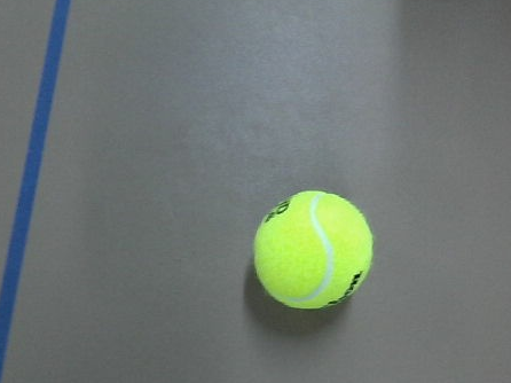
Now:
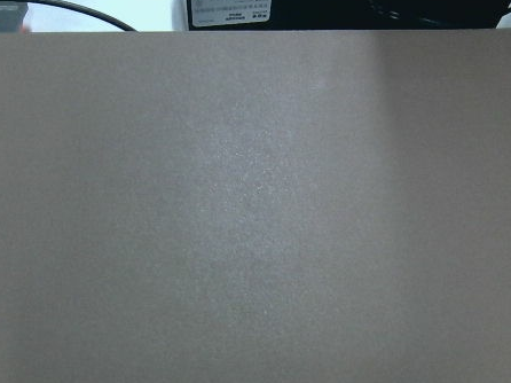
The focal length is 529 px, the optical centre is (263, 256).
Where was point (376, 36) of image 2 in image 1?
out of view
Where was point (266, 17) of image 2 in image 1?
out of view
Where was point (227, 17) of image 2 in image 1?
out of view
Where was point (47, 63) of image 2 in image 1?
out of view
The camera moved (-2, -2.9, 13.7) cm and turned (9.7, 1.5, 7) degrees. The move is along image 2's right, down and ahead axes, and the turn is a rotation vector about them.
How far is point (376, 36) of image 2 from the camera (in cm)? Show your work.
In image 1: out of view, so can't triangulate
Depth ≈ 26.1 cm
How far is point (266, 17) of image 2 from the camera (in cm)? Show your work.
In image 1: out of view, so can't triangulate
Depth ≈ 33.4 cm
